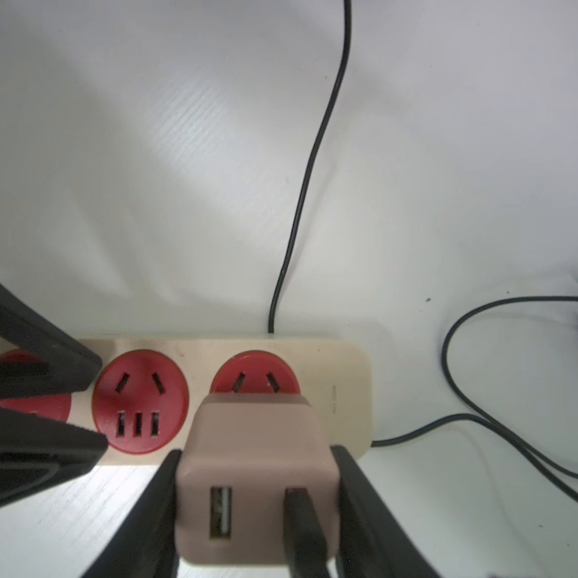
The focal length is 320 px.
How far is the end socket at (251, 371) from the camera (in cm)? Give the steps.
Real size ≈ 3.0 cm
Edges: (218, 371), (293, 372)
Size in pixels = √((293 − 218)² + (372 − 371)²) = 75 px
Depth = focal length × real size / size in pixels = 320 × 3.0 / 75 = 12.8 cm
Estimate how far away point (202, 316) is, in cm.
16.1
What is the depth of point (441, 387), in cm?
17.0
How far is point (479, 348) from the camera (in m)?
0.173
